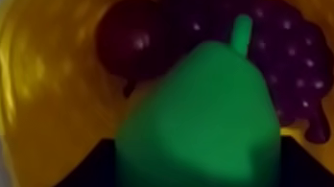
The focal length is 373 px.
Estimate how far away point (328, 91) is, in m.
0.21
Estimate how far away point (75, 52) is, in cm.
20.4
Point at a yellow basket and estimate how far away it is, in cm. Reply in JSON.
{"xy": [9, 51], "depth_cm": 15.9}
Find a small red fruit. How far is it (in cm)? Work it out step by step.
Pixel: (127, 35)
Opposite edges: (101, 63), (164, 20)
Span in the image = √((164 − 101)² + (63 − 20)²) = 76 px
True span ≈ 4.6 cm
Distance from the camera = focal length × true span ÷ span in the image = 373 × 4.6 ÷ 76 = 22.6 cm
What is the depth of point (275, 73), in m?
0.20
